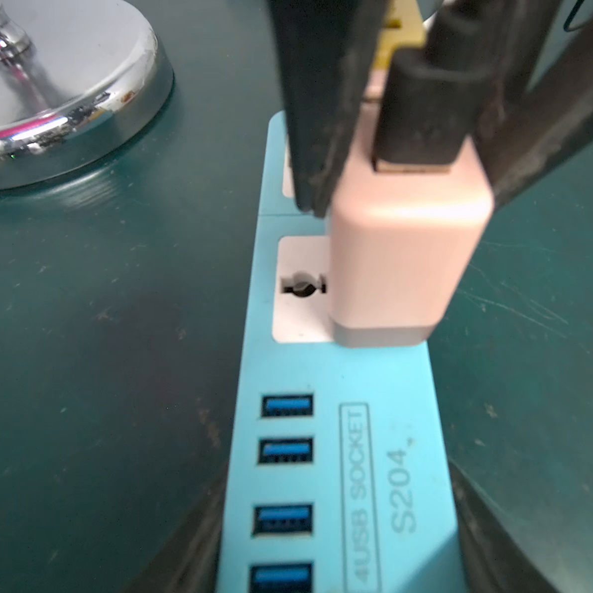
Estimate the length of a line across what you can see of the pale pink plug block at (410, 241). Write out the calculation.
True size ≈ 2.8 cm
Edge pixels: (330, 215), (469, 260)
Apparent size = √((469 - 330)² + (260 - 215)²) = 146 px
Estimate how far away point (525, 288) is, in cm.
12.7
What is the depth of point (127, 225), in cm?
14.1
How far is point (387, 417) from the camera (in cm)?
7.8
